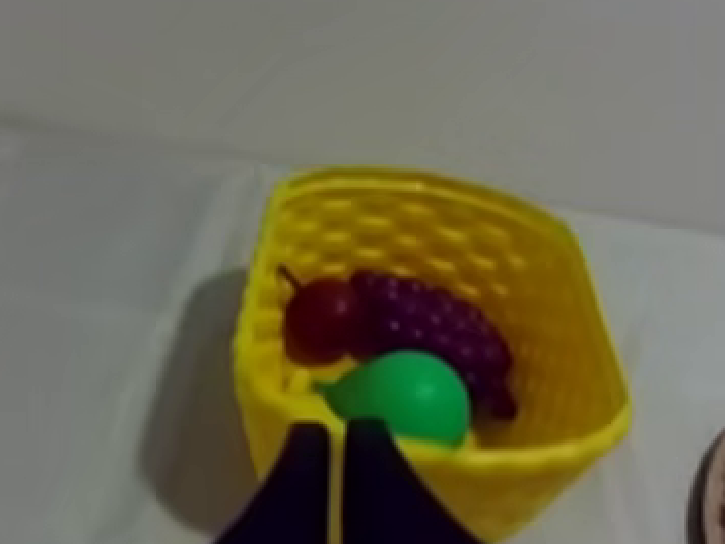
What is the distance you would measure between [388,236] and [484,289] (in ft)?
0.24

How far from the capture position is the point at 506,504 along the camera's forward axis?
34.5 centimetres

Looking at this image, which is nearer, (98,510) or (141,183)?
(98,510)

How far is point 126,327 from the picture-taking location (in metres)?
0.51

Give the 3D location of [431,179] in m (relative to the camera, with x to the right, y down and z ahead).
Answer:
(0.046, -0.061, 0.516)

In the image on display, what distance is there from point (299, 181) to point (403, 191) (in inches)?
2.81

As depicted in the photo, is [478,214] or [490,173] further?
[490,173]

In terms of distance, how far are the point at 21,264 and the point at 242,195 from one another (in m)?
0.20

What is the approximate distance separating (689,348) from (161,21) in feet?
1.73

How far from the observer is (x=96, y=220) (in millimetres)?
604

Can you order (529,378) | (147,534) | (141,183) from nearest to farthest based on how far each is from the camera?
(147,534) < (529,378) < (141,183)

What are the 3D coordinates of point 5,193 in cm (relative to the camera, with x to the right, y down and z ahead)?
(-30.4, -6.6, 62.0)

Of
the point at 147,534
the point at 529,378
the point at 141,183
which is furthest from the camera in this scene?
the point at 141,183

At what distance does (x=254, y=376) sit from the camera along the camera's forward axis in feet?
1.11

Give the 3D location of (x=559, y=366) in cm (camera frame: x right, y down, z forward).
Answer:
(11.4, 5.5, 44.5)

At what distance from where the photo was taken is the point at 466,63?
669mm

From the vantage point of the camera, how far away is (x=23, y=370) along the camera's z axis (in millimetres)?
464

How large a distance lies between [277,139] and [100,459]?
15.02 inches

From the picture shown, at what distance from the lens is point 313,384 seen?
48.1 centimetres

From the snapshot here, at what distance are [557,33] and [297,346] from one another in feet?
1.19

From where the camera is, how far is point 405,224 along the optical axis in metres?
0.52

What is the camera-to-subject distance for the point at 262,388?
33.3 cm
